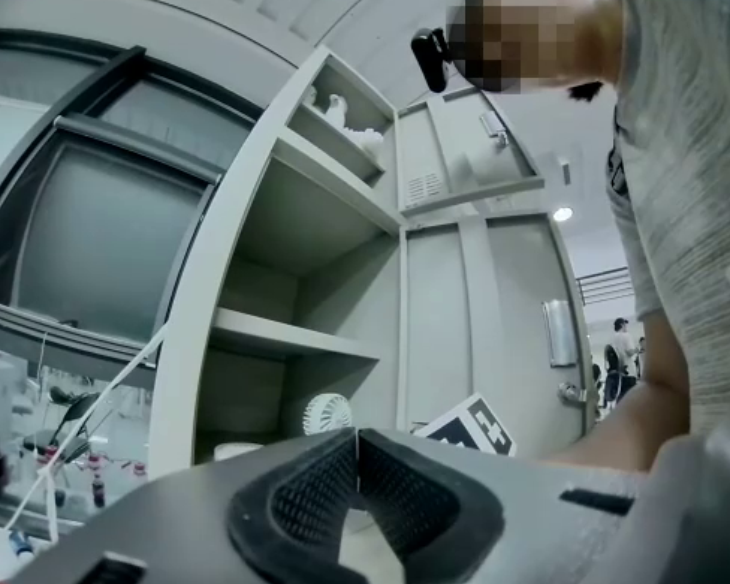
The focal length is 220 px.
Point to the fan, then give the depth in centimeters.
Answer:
(326, 414), 22.1 centimeters

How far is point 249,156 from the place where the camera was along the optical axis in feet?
0.695

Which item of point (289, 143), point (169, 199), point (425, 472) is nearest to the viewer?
point (425, 472)

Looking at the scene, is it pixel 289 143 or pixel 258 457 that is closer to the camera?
pixel 258 457

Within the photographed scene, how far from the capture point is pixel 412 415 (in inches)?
11.11

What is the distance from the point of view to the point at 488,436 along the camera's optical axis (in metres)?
0.134

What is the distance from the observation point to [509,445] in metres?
0.145

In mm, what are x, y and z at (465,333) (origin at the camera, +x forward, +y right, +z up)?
(294, 140, -55)

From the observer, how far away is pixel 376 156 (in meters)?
0.530

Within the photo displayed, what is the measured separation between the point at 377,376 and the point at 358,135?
1.759 feet

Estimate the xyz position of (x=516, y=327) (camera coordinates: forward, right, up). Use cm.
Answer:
(27.4, 20.8, -4.3)

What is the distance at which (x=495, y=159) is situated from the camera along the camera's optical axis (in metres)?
0.379

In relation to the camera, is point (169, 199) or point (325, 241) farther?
point (169, 199)

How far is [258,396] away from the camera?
51.4 centimetres

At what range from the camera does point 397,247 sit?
424 mm

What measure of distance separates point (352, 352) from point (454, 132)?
0.529m

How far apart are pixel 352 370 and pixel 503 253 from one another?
32.4cm

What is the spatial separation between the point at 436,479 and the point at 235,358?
579 millimetres
